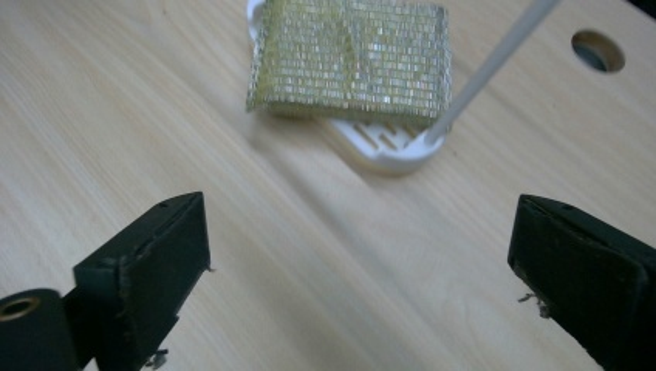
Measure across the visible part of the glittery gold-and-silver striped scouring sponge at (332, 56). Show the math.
Physical span: about 12.3 cm
Endpoints: (256, 50), (448, 67)
Span in pixels = sqrt((448 - 256)^2 + (67 - 50)^2) = 193 px
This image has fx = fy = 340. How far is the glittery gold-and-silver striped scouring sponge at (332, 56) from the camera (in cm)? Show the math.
Depth = focal length * physical span / span in pixels = 340 * 12.3 / 193 = 21.7 cm
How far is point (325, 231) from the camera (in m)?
0.205
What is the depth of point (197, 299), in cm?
18.3
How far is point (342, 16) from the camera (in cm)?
21.9
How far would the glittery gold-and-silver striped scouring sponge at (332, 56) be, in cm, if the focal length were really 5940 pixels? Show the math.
Depth = focal length * physical span / span in pixels = 5940 * 12.3 / 193 = 378.6 cm
